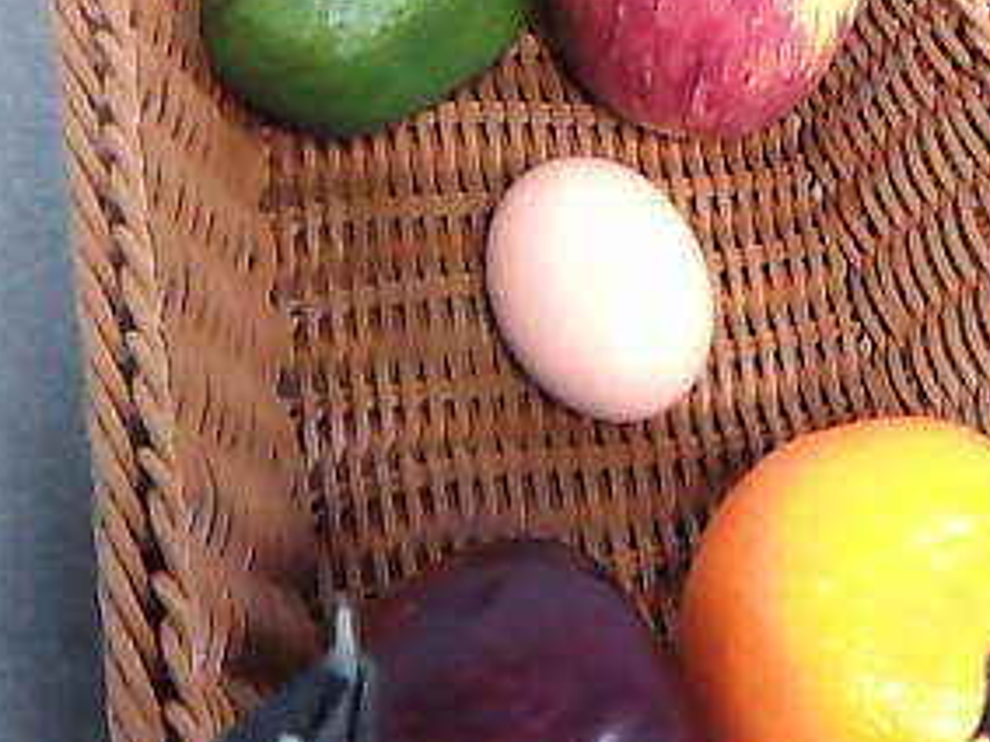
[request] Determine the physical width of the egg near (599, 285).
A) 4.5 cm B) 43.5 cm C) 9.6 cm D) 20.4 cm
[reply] A)
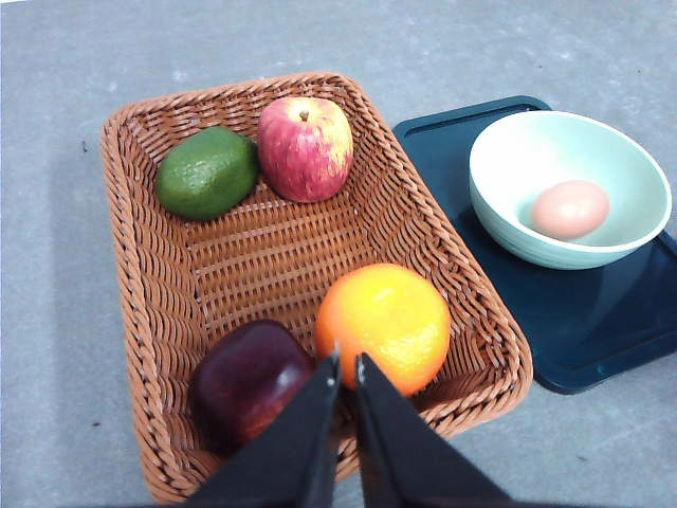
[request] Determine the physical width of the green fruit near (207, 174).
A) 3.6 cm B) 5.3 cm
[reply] B)
